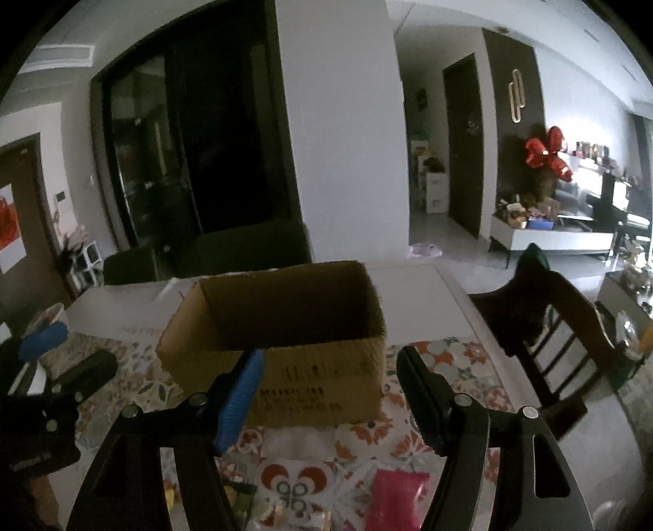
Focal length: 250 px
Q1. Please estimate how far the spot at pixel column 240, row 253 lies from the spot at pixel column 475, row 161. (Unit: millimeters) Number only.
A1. 2640

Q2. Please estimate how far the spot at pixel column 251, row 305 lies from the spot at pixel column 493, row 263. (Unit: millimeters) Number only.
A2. 2258

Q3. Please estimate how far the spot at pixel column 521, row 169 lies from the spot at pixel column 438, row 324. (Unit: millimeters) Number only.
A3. 2356

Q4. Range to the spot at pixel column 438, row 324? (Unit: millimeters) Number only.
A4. 409

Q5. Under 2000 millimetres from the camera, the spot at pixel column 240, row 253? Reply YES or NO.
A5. YES

